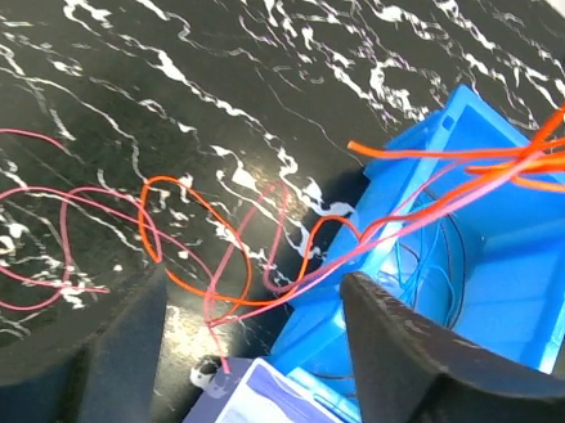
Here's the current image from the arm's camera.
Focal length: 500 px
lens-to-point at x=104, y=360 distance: 8.3 cm
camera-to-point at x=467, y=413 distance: 6.6 cm
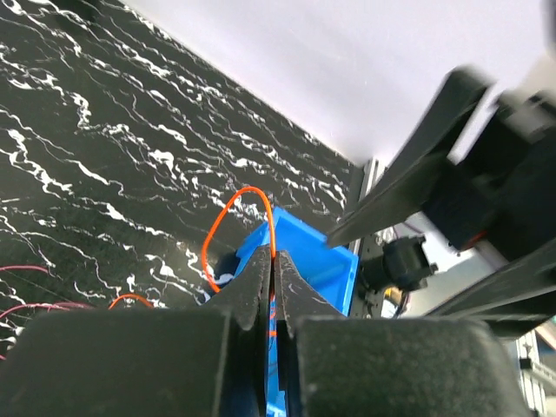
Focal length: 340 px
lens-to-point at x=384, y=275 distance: 60.0 cm
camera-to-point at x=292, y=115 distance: 74.9 cm
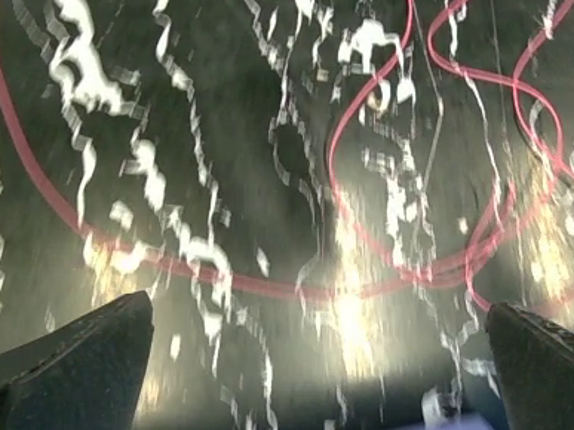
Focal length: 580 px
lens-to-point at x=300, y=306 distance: 28.6 cm
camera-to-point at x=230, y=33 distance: 27.0 cm
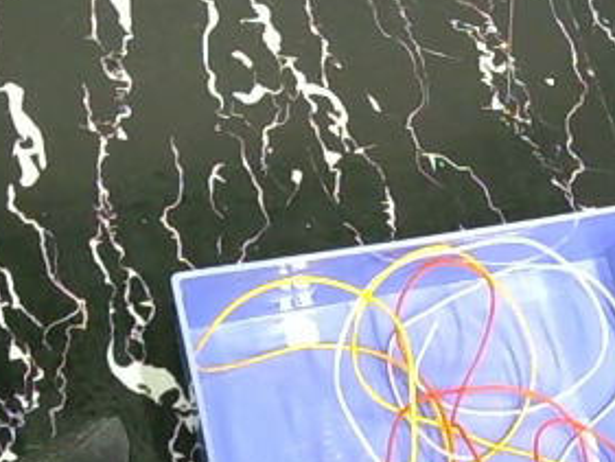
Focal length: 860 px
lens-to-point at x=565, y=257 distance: 40.6 cm
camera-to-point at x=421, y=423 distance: 37.9 cm
